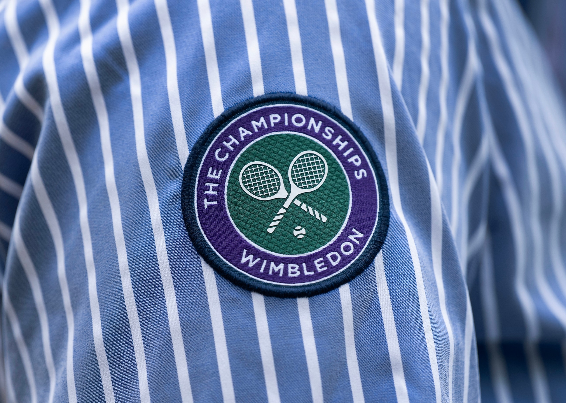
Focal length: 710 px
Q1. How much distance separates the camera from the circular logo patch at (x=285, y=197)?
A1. That's 246 millimetres.

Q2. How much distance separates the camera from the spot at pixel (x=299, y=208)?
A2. That's 245 millimetres.

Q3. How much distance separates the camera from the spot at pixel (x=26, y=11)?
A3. That's 292 millimetres.

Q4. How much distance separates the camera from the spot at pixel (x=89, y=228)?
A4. That's 261 millimetres.

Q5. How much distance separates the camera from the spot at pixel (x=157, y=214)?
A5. That's 249 millimetres.

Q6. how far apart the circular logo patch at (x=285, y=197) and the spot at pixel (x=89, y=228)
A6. It comes to 75 millimetres.

